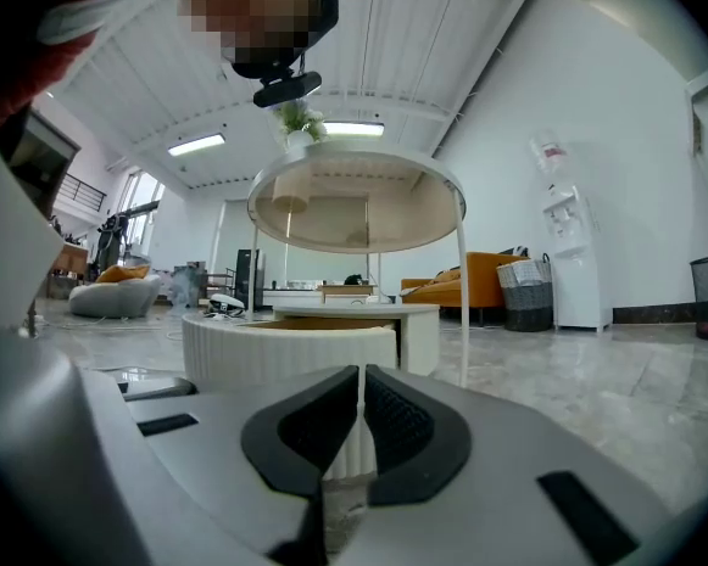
Depth to the orange sofa at (480,278), please.
Answer:
The orange sofa at (480,278) sits about 43 inches away.
In terms of distance to the camera, which is greater: the spot at (500,302) or the small plant at (296,121)?
Answer:
That would be the spot at (500,302).
Distance, the orange sofa at (480,278) to the spot at (481,240)?
Answer:
About 37 inches.
What's the camera depth reading for the spot at (388,222)?
Answer:
It's about 20 inches away.
